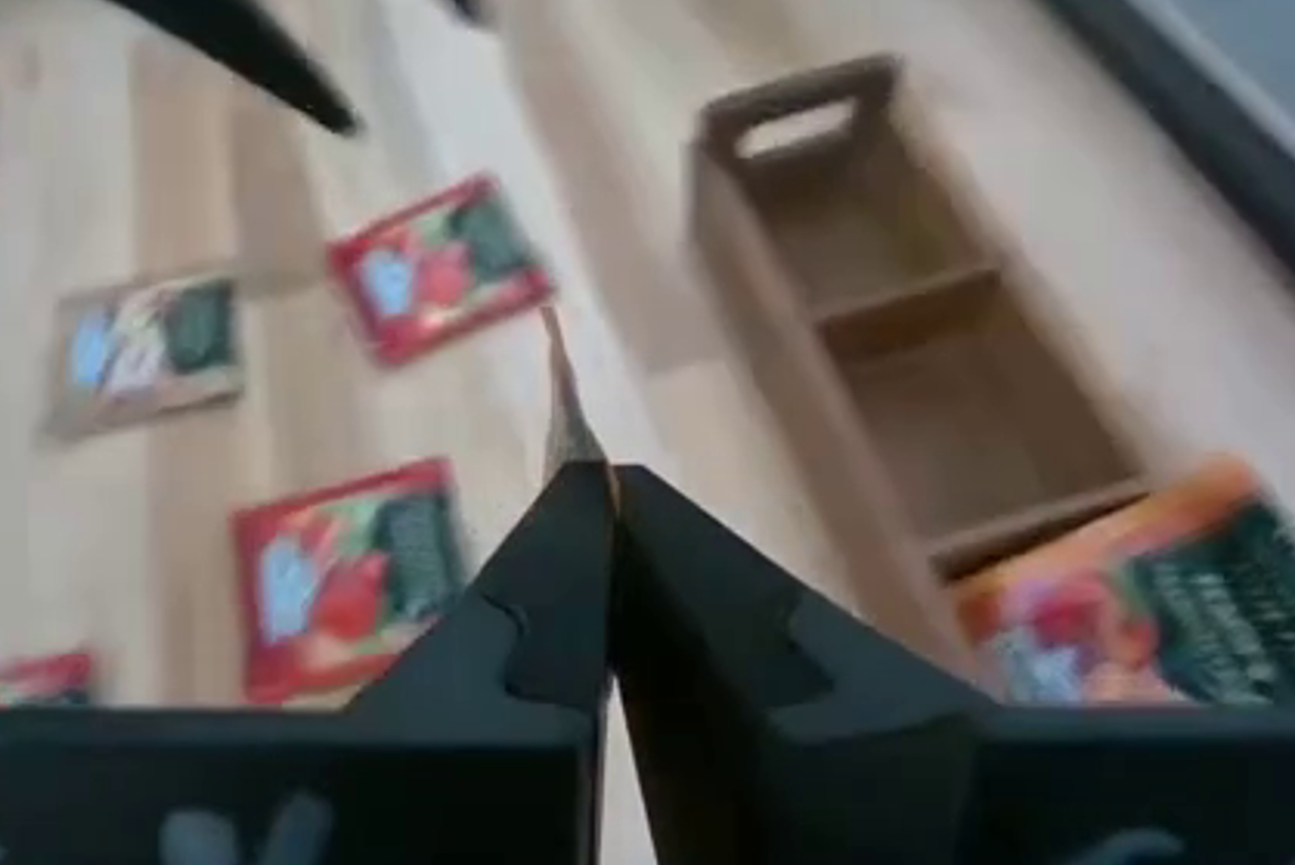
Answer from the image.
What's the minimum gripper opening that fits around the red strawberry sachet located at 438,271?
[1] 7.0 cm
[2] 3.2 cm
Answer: 1
